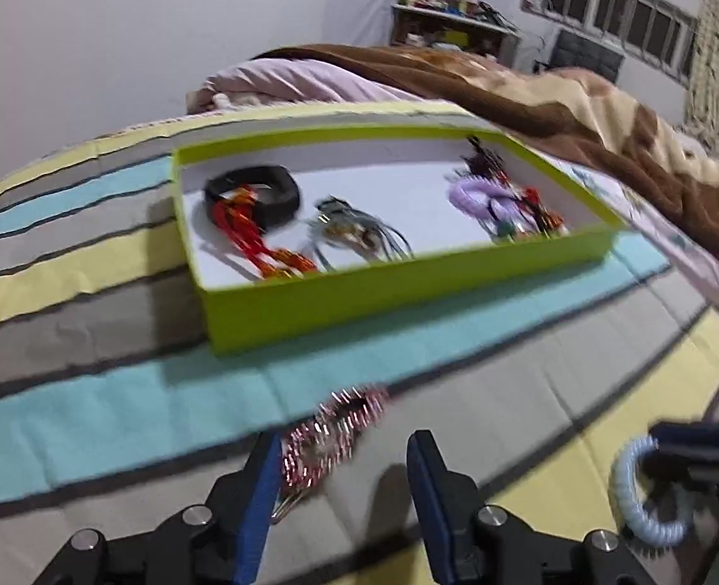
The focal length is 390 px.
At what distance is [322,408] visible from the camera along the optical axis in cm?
13.4

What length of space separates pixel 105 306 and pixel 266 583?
142mm

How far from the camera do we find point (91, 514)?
0.089 m

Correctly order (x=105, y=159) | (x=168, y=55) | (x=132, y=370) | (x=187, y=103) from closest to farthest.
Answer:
(x=132, y=370), (x=105, y=159), (x=168, y=55), (x=187, y=103)

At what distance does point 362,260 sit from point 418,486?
12.3cm

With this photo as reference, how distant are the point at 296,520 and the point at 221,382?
59 millimetres

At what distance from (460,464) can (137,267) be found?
0.587ft

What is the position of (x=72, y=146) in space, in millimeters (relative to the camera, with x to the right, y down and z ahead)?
(-289, -162, 299)

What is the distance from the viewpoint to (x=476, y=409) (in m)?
0.144

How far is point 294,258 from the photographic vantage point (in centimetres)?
17.6

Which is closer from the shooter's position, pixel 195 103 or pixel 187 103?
pixel 195 103

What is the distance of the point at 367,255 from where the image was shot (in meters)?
0.201

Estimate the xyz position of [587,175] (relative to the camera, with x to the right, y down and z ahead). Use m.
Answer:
(0.358, -0.195, 0.518)

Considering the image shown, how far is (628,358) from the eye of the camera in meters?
0.180

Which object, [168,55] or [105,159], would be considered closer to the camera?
[105,159]

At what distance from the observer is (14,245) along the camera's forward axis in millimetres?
182

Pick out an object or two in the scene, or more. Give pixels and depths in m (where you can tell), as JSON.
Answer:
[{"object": "lilac coil tie", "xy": [481, 201]}, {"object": "cluttered shelf", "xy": [450, 15], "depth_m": 1.869}, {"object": "pink pillow", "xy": [298, 81], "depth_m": 0.572}, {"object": "green tray", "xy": [378, 304], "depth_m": 0.166}, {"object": "brown blanket", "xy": [664, 160]}, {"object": "black band", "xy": [281, 200]}]

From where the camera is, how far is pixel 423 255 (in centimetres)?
15.6
